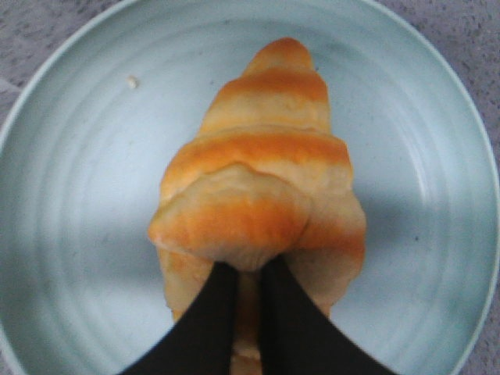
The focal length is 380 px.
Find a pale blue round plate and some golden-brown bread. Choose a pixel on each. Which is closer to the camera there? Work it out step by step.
Pale blue round plate: pixel (91, 141), depth ≈ 15.4 cm
Golden-brown bread: pixel (258, 189), depth ≈ 11.2 cm
Depths: 11.2 < 15.4
Closer: golden-brown bread
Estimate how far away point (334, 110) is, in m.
0.180
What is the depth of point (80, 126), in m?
0.149
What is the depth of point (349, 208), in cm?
12.5
